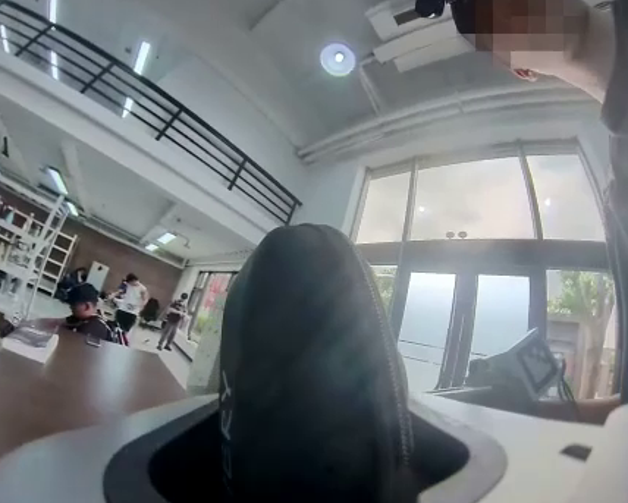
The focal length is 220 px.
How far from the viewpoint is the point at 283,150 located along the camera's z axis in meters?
4.258

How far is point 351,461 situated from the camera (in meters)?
0.062

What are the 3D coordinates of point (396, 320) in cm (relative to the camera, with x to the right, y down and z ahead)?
(100.0, 80.8, 247.9)

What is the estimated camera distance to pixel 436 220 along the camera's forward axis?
280.8 centimetres

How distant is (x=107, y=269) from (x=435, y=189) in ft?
24.644

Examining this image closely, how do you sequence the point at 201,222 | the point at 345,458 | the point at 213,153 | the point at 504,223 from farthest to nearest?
the point at 201,222
the point at 213,153
the point at 504,223
the point at 345,458

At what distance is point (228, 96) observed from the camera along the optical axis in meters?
3.392

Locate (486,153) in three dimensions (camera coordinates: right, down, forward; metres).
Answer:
(2.507, -1.517, 2.734)

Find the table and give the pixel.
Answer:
(24,399)

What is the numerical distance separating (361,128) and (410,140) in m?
0.859

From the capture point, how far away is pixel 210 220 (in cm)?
304.6

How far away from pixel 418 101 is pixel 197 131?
3.530m

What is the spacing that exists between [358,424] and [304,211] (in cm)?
423.6

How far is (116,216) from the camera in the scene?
4329 mm

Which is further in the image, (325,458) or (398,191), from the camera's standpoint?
(398,191)

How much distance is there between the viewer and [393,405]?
0.072 metres

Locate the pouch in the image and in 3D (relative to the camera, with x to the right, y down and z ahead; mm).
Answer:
(311, 420), at (-1, 65, 71)

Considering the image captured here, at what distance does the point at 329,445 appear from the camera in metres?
0.066
